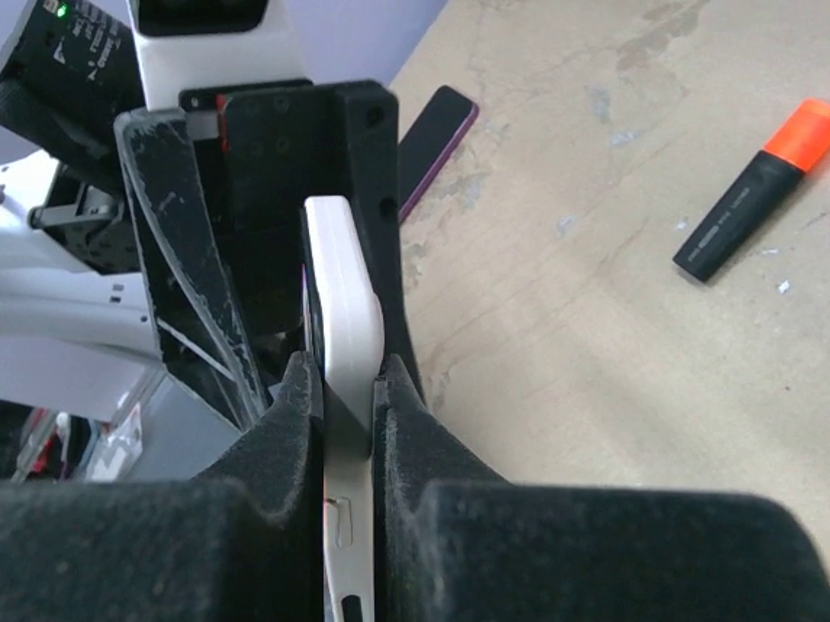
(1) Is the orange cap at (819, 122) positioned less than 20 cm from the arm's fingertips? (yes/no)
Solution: no
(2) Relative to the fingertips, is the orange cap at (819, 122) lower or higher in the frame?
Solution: higher
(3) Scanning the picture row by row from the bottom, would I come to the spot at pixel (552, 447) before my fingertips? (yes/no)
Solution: yes
